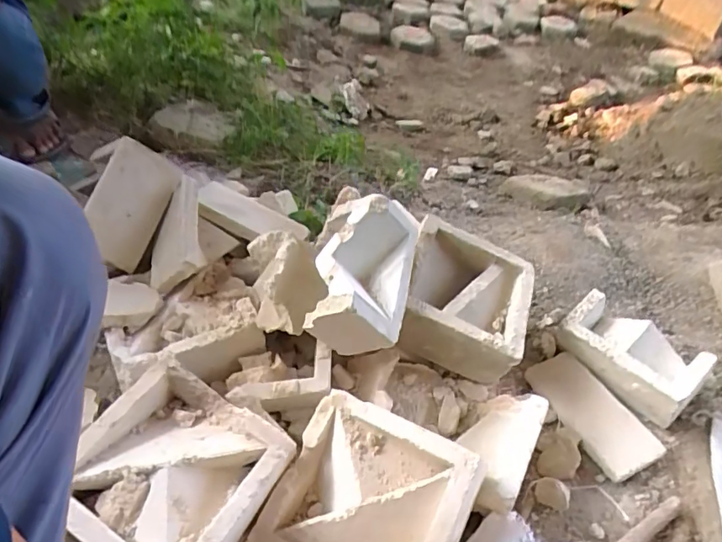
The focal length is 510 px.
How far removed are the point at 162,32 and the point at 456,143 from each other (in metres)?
1.135

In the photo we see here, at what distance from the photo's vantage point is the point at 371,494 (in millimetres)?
579

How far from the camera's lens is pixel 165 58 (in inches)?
54.78

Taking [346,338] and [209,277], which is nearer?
[346,338]

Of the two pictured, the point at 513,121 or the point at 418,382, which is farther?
the point at 513,121

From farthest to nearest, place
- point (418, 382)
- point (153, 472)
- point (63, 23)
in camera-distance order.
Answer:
point (63, 23), point (418, 382), point (153, 472)

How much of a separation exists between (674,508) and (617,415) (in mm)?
144

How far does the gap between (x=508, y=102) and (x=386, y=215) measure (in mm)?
2282

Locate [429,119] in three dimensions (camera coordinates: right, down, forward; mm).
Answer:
(311, -694, 2354)

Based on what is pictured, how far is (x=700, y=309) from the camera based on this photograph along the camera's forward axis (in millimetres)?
994

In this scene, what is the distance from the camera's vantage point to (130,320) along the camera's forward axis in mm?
718

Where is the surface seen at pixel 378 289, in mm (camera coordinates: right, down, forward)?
(25, 26, 737)

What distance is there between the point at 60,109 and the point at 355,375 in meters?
1.035

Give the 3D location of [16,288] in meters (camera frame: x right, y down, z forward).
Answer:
(-0.168, 0.008, 0.251)

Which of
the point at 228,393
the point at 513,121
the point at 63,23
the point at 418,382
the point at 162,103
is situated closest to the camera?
the point at 228,393

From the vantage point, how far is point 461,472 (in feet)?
1.821

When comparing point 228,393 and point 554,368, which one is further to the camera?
point 554,368

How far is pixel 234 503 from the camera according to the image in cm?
54.3

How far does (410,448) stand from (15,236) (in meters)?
0.494

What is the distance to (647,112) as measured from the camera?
80.88 inches

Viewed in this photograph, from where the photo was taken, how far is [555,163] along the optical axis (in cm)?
195.9

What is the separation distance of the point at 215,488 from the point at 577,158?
187.6 cm

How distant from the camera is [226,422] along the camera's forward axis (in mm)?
625
